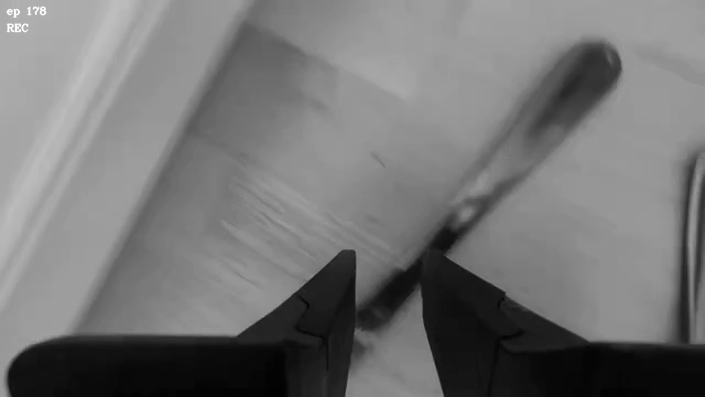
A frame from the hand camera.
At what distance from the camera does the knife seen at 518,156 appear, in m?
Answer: Approx. 0.121 m
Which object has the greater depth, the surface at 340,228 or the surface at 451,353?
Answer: The surface at 340,228
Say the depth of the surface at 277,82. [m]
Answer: Approx. 0.132 m
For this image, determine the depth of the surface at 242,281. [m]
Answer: Approx. 0.133 m
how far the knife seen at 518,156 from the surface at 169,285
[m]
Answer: Approx. 0.137 m
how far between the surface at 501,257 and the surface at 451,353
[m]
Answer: Approx. 0.054 m
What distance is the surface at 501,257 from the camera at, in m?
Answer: Approx. 0.122 m
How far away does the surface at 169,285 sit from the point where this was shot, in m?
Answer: Approx. 0.136 m
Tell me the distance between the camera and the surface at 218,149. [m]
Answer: Approx. 0.135 m
